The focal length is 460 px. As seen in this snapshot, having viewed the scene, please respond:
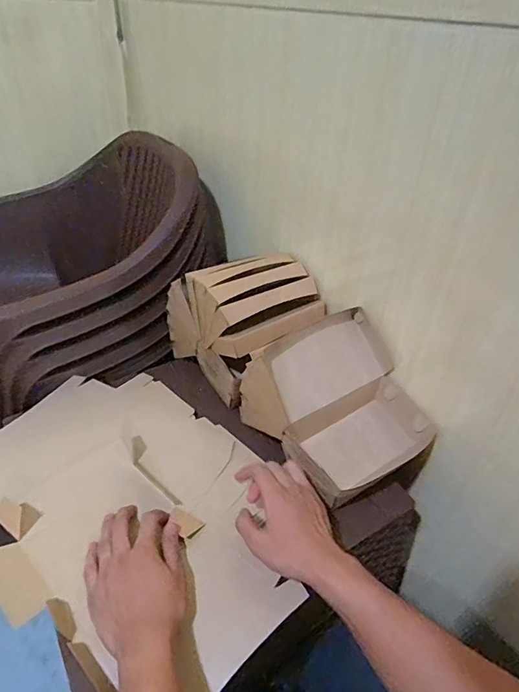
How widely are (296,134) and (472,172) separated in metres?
0.32

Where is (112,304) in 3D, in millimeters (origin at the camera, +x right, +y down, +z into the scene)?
(-260, -74, 808)

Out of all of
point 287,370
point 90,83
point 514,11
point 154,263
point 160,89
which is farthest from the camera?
point 90,83

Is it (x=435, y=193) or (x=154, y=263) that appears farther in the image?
(x=154, y=263)

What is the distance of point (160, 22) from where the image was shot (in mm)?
928

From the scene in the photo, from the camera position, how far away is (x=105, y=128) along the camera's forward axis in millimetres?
1212

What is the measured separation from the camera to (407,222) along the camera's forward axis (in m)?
0.58

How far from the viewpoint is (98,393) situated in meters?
0.74

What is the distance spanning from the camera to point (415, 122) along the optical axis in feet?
1.69

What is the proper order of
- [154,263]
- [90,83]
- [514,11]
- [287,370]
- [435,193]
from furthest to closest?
1. [90,83]
2. [154,263]
3. [287,370]
4. [435,193]
5. [514,11]

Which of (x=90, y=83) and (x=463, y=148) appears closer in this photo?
(x=463, y=148)

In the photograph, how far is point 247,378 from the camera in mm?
654

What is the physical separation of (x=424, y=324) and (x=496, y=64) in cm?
30.0

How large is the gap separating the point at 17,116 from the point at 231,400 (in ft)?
3.13

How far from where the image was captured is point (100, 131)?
1.21 metres

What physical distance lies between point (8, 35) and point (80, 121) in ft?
0.72

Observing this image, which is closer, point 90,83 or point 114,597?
point 114,597

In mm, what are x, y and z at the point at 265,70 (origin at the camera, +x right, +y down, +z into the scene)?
(9, -434, 718)

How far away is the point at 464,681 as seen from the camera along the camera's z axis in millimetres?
374

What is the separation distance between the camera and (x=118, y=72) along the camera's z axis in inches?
45.43

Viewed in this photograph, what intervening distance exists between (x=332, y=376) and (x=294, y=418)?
0.289 feet

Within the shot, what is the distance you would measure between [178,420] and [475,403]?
1.375ft

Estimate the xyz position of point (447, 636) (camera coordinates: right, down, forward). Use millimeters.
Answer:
(166, 257, 402)
